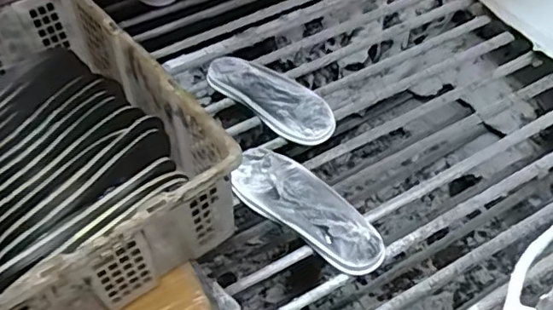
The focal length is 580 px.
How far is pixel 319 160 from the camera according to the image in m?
0.933

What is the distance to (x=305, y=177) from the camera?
2.832 ft

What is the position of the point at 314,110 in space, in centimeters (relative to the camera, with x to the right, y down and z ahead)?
(6.2, -7.4, 95.4)

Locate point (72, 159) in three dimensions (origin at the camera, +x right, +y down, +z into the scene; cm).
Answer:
(-26.6, 0.6, 75.6)

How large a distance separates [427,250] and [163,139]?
0.656m

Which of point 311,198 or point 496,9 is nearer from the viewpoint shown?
point 311,198

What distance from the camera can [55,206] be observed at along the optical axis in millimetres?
720

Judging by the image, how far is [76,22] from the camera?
922mm

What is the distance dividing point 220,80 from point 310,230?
13.87 inches

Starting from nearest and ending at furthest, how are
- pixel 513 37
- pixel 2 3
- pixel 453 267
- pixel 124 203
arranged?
pixel 124 203 → pixel 453 267 → pixel 2 3 → pixel 513 37

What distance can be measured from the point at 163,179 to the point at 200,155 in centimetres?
7.1

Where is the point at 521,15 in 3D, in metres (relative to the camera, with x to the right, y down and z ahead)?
(0.461, -0.262, 1.091)

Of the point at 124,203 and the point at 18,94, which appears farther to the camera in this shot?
the point at 18,94

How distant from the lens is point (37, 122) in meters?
0.808

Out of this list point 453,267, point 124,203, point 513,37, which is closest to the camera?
point 124,203

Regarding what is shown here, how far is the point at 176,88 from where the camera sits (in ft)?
2.389

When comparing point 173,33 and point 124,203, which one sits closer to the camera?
point 124,203

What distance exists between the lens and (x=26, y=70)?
899 mm

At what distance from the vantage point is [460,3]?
1.218 meters

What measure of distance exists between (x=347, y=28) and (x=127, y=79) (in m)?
0.551

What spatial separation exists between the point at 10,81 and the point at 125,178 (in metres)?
0.321

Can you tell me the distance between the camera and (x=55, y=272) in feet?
1.862

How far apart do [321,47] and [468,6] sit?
0.322m
